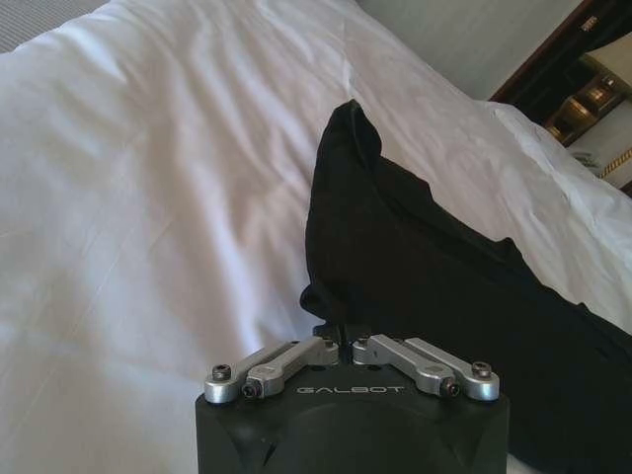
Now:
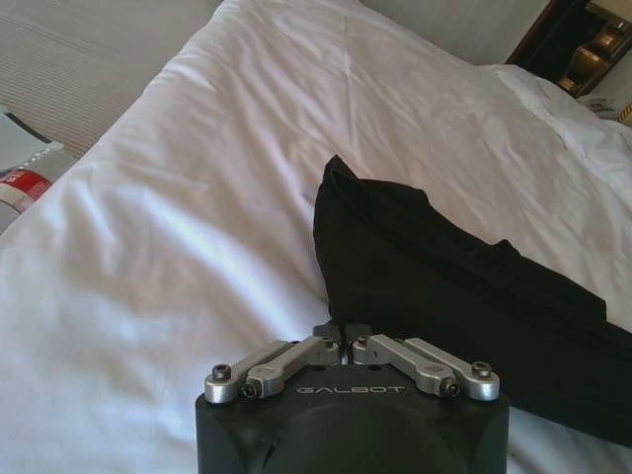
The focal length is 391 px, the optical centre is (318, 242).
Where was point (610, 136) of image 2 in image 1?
[618, 204]
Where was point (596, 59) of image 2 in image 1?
[585, 112]
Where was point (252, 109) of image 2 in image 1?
[190, 124]
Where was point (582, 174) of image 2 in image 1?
[597, 247]
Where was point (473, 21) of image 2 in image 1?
[464, 52]
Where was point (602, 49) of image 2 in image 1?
[591, 103]
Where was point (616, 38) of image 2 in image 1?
[606, 94]
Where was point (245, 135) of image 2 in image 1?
[161, 178]
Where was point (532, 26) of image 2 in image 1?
[520, 68]
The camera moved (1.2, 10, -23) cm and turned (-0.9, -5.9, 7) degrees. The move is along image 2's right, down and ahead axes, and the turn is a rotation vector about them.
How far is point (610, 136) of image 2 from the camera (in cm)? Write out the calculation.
In image 1: (618, 204)
Lens distortion: small
Without the rotation = (618, 204) rotated by (0.9, 5.9, -7) degrees = (680, 152)
Shift in x = 680 − 610 = 70 px
Pixels from centre = 680 − 318 = 362 px
Depth = (focal length × move right − pixels from centre × move ahead) ÷ shift = (391 × 1.2 − 362 × (-23)) ÷ 70 = (469.2 − (-8326)) ÷ 70 = 8795.2 ÷ 70 = 125.6 cm
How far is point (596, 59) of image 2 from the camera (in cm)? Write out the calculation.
In image 1: (585, 112)
Lens distortion: small
Without the rotation = (585, 112) rotated by (0.9, 5.9, -7) degrees = (630, 58)
Shift in x = 630 − 596 = 34 px
Pixels from centre = 630 − 318 = 312 px
Depth = (focal length × move right − pixels from centre × move ahead) ÷ shift = (391 × 1.2 − 312 × (-23)) ÷ 34 = (469.2 − (-7176)) ÷ 34 = 7645.2 ÷ 34 = 224.9 cm
